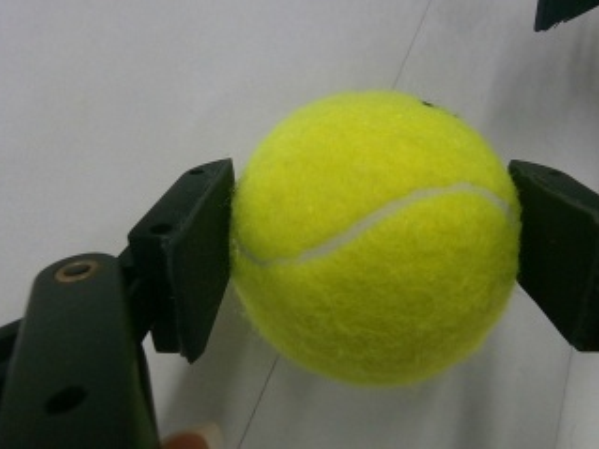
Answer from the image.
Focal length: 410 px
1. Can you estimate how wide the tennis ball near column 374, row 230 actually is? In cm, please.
5.2 centimeters.
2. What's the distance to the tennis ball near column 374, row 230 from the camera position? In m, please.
0.060 meters.
